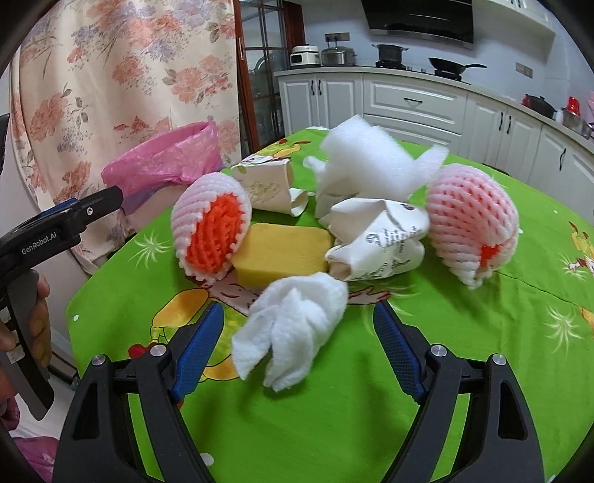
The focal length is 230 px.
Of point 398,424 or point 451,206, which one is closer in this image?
point 398,424

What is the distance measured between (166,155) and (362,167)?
26.5 centimetres

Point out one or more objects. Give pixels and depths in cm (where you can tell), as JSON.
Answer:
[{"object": "yellow sponge", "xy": [286, 253], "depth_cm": 15.7}, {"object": "green cartoon tablecloth", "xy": [464, 353]}, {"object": "white tissue wad", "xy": [297, 327], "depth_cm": 10.7}]

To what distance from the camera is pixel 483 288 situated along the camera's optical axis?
14.1 cm

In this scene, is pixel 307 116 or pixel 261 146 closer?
pixel 307 116

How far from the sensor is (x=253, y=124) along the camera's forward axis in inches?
70.51

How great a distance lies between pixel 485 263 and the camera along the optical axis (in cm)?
13.1

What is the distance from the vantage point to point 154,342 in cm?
14.4

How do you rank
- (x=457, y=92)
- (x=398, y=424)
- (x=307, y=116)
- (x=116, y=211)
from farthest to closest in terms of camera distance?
(x=307, y=116) → (x=457, y=92) → (x=116, y=211) → (x=398, y=424)

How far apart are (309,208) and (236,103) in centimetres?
60.7

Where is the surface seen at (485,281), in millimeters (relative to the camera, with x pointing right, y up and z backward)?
(160, -31, -146)

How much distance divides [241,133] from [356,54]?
1322mm

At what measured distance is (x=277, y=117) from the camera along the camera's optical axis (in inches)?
79.49

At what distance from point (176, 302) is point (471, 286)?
235 millimetres

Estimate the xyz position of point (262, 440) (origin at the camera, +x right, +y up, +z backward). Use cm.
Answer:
(-2.0, -11.0, -9.4)

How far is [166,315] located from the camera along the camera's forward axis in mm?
163

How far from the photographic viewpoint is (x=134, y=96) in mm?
348

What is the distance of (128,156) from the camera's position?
372mm
